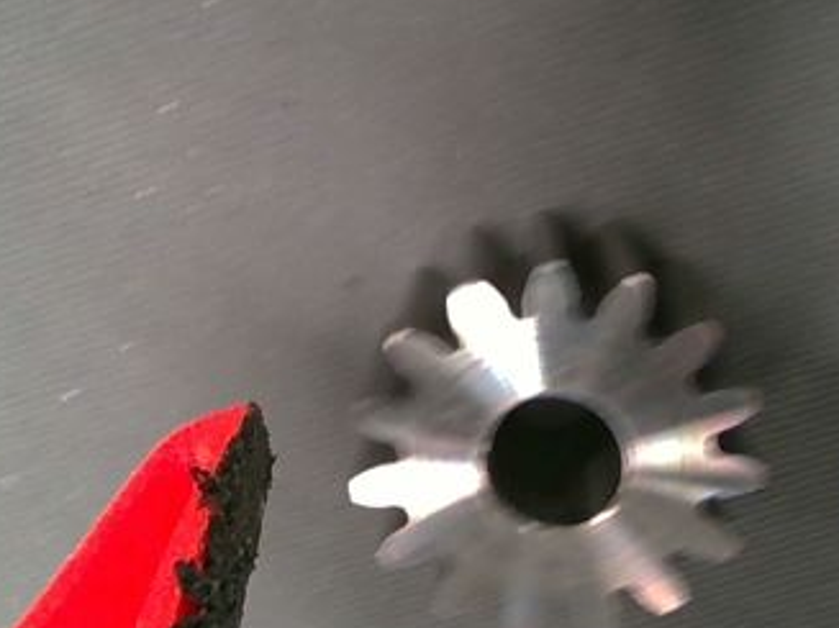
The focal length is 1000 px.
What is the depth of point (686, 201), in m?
0.119
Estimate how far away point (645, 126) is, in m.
0.118
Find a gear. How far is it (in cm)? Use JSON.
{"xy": [511, 429], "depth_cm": 11.0}
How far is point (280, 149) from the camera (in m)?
0.120
